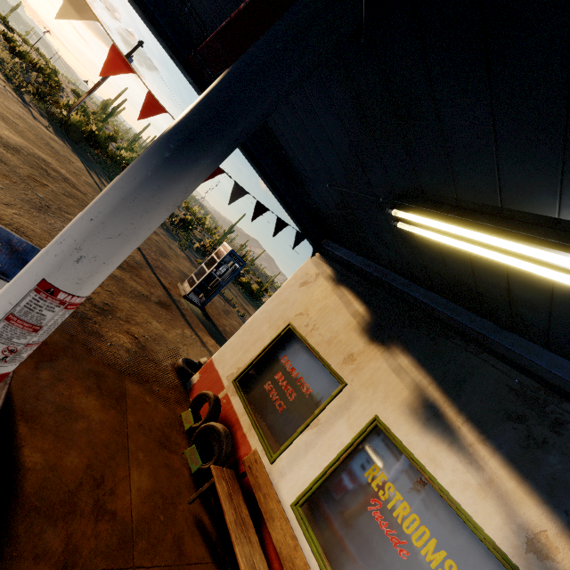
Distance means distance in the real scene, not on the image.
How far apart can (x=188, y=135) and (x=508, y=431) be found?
383cm

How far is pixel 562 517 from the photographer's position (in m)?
2.42

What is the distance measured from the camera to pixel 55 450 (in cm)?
296

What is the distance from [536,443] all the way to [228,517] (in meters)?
3.38

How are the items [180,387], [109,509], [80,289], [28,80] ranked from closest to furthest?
[80,289], [109,509], [180,387], [28,80]

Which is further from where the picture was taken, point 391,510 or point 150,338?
point 150,338

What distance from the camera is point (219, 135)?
1.35m

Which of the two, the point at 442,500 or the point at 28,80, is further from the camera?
the point at 28,80

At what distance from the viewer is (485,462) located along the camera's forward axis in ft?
9.40

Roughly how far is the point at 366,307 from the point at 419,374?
4.44ft

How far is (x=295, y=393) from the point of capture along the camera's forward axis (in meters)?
4.59

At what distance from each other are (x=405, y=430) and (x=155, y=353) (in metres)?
5.07

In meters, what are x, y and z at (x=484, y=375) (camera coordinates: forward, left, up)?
(3.29, -2.30, -1.04)

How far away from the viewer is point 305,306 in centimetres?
549

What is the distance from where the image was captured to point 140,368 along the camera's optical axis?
5.35 metres

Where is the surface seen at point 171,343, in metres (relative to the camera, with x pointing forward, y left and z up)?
(7.14, 2.85, -1.46)

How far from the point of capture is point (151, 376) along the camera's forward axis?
5.46 meters

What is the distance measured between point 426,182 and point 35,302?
271 cm

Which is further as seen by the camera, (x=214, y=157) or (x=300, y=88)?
(x=300, y=88)

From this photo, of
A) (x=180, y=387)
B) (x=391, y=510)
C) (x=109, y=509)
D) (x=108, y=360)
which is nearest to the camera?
(x=109, y=509)

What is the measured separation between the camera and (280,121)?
138 inches

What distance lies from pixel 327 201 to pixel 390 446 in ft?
11.2

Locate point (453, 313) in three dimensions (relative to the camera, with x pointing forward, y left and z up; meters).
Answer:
(3.67, -2.18, -0.37)
